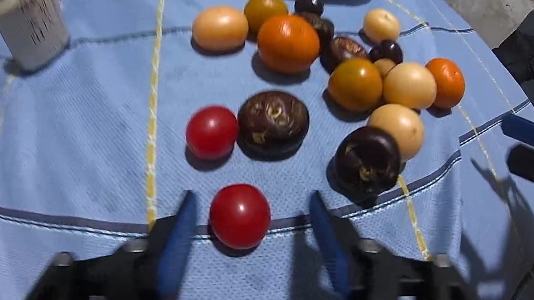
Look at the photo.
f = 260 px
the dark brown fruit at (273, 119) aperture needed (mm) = 41
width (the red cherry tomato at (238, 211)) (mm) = 29
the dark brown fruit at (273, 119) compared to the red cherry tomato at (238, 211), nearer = red cherry tomato
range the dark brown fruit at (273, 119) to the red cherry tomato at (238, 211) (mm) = 56
